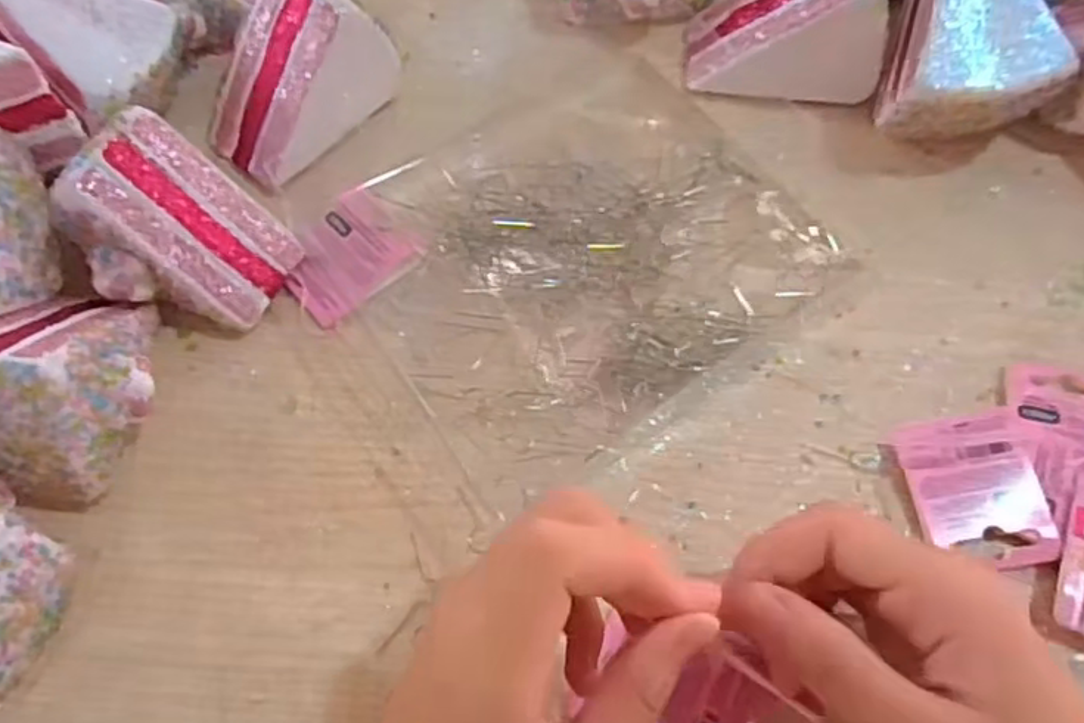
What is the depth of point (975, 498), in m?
0.319
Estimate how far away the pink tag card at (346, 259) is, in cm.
36.5
